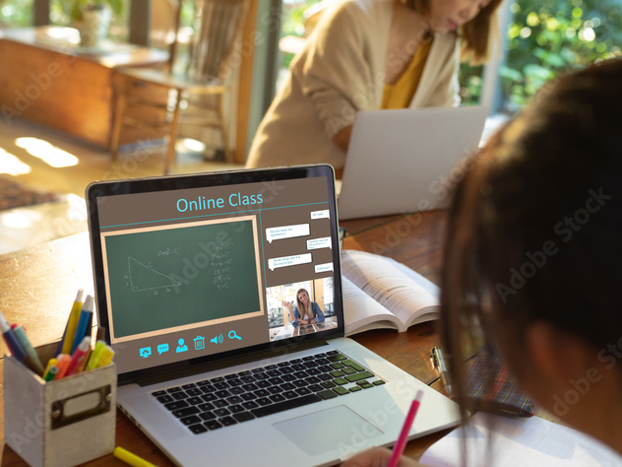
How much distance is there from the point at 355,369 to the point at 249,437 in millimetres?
218

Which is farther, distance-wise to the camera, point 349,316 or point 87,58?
point 87,58

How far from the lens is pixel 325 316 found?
3.54ft

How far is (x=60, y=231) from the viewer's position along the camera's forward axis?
128 inches

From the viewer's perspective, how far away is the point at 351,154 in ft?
5.08

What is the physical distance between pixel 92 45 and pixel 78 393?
4088mm

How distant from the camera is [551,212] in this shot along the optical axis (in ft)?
1.61

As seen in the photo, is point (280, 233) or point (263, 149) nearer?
point (280, 233)

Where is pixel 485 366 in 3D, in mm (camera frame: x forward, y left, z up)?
(1066, -242, -184)

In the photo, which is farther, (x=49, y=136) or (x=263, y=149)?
(x=49, y=136)

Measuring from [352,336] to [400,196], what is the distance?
0.64 m

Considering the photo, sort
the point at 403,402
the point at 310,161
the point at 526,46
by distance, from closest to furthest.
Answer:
1. the point at 403,402
2. the point at 310,161
3. the point at 526,46

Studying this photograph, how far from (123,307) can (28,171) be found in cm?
337

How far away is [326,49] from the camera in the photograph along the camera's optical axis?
6.37 feet

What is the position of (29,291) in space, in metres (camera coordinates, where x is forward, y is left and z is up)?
(1.16, 0.42, -0.09)

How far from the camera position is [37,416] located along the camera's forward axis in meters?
0.76

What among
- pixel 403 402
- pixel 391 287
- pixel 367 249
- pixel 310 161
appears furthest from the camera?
pixel 310 161

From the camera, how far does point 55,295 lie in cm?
115

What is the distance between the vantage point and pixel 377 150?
5.15 ft

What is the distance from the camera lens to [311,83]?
1.99m

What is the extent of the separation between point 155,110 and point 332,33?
2.54m

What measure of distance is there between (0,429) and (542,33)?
3.94 meters

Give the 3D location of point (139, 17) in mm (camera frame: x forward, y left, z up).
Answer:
(4984, 1107, 1392)
